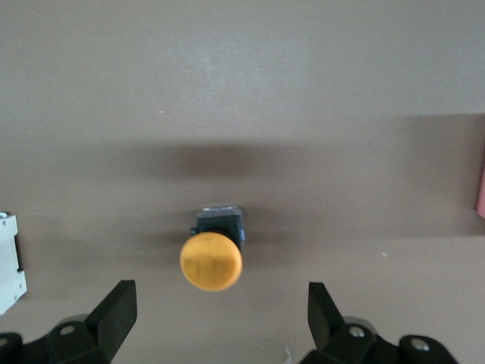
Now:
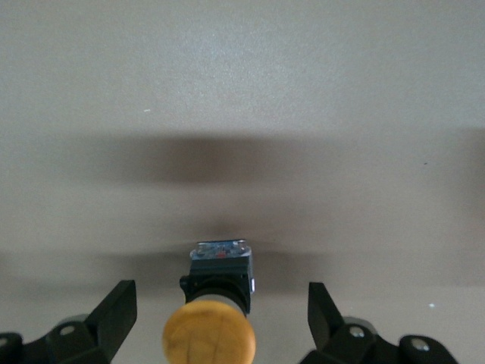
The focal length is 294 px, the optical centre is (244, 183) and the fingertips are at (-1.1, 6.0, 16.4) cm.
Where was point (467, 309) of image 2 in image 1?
[412, 256]
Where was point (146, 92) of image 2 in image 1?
[161, 98]
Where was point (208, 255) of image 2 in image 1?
[210, 215]
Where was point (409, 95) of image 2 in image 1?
[355, 91]
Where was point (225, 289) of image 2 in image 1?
[221, 231]
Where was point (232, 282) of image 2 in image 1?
[226, 228]
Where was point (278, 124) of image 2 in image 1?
[258, 118]
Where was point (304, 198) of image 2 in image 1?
[280, 174]
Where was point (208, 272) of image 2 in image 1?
[210, 224]
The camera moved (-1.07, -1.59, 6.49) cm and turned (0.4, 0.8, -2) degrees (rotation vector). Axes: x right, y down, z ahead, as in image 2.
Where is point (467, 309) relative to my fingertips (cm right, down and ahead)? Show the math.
Match in image 1: (412, 256)
Lens distortion: small
Corrected for the turn = (412, 256) rotated by (-0.4, -0.8, 2) degrees = (404, 263)
Parallax in x = 404 − 467 = -63 px
Pixels from centre = 404 − 244 = 160 px
Depth = (focal length × move right − pixels from centre × move ahead) / parallax = (294 × (-1.07) − 160 × 6.49) / (-63) = (-314.58 − 1038.4) / (-63) = -1352.98 / (-63) = 21.5 cm
Right of the camera ≈ 16.5 cm
Down from the camera ≈ 9.3 cm
From the fingertips = (right, down, depth) − fingertips = (16.5, 9.3, 21.5) − (-1.1, 6.0, 16.4) = (17.6, 3.3, 5.1) cm
Between the fingers? no
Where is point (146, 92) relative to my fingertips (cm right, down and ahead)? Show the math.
Match in image 1: (161, 98)
Lens distortion: small
Corrected for the turn = (161, 98) rotated by (-0.4, -0.8, 2) degrees = (160, 97)
Parallax in x = 160 − 146 = 14 px
Pixels from centre = 160 − 244 = -84 px
Depth = (focal length × move right − pixels from centre × move ahead) / parallax = (294 × (-1.07) − (-84) × 6.49) / 14 = (-314.58 − (-545.16)) / 14 = 230.58 / 14 = 16.5 cm
Right of the camera = (x − centre x) × depth / focal length = (146 − 244) × 16.5 / 294 = -5.5 cm
Down from the camera = (y − centre y) × depth / focal length = (92 − 183) × 16.5 / 294 = -5.1 cm
From the fingertips = (right, down, depth) − fingertips = (-5.5, -5.1, 16.5) − (-1.1, 6.0, 16.4) = (-4.4, -11.1, 0.1) cm
Between the fingers? no
